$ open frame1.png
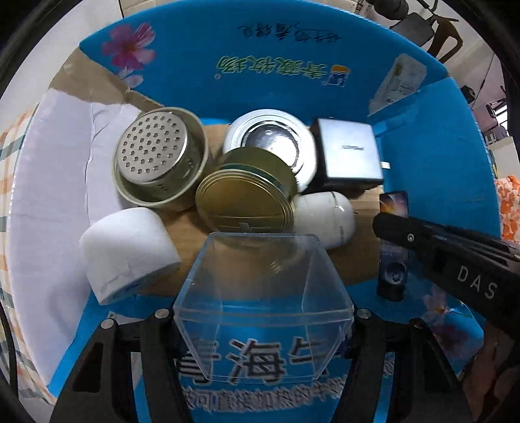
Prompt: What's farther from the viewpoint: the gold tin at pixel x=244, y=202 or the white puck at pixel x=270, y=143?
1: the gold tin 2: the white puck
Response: 2

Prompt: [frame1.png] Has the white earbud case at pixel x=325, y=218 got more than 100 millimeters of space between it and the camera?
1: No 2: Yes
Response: 2

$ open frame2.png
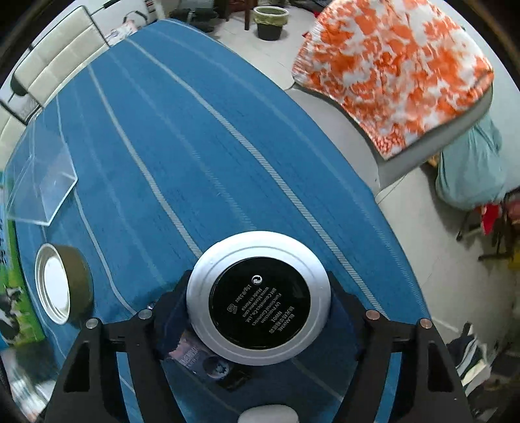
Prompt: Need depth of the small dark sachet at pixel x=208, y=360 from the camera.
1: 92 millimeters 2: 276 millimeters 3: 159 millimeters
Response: 1

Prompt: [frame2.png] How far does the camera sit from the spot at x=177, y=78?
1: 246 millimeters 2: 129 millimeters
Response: 2

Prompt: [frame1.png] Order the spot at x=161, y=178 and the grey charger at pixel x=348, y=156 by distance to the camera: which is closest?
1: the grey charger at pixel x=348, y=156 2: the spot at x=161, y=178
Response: 2

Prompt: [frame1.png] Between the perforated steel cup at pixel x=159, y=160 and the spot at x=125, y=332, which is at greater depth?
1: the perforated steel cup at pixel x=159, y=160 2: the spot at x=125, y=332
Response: 1

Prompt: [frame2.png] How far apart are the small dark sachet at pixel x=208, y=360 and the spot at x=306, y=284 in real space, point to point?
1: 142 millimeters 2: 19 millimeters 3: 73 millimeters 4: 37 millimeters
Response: 3

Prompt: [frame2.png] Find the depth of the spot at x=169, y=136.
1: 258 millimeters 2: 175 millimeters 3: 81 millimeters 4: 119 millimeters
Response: 4

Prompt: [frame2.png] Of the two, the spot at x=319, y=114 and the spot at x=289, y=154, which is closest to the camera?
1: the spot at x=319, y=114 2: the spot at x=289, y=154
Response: 2

